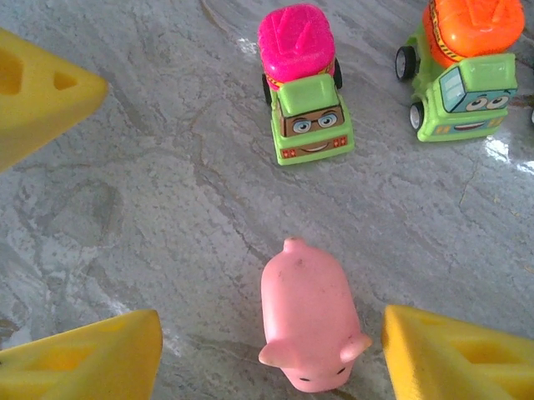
Prompt: fingertips to the pink toy near 315,339, full move in tool frame pls
Response: right by 1.3 centimeters, down by 0.6 centimeters and back by 0.1 centimeters

Prompt: fingertips to the orange-topped truck, full move in tool frame pls
Response: right by 6.1 centimeters, up by 6.7 centimeters and forward by 4.3 centimeters

